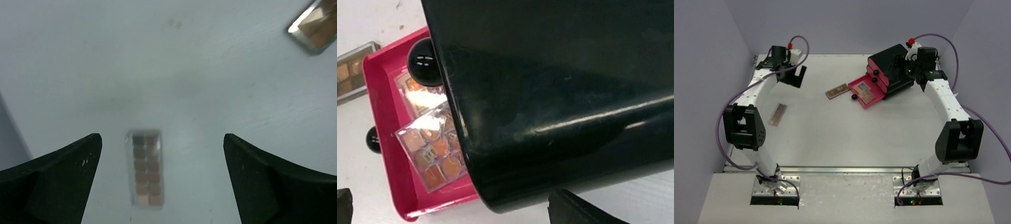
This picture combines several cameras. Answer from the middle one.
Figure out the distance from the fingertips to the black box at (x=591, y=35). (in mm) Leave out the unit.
97
